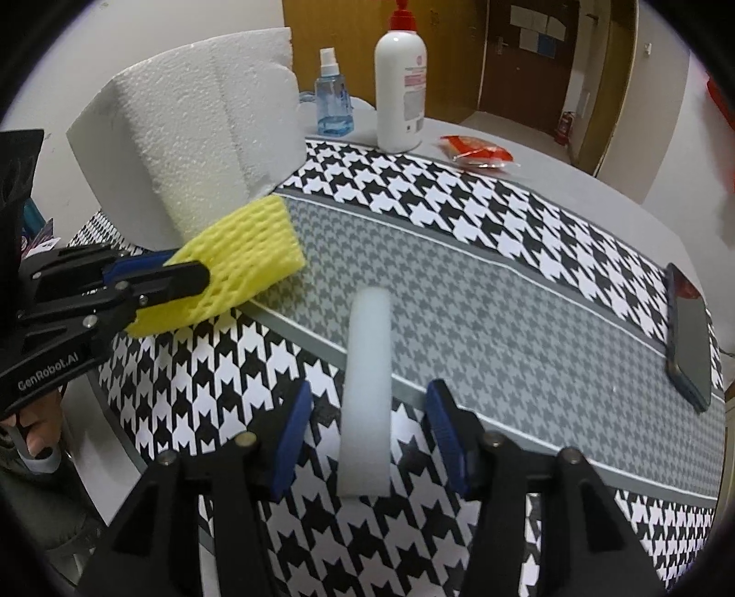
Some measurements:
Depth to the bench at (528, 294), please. Approximately 0.168 m.
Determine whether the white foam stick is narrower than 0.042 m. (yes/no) Yes.
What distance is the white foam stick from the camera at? Approximately 0.124 m.
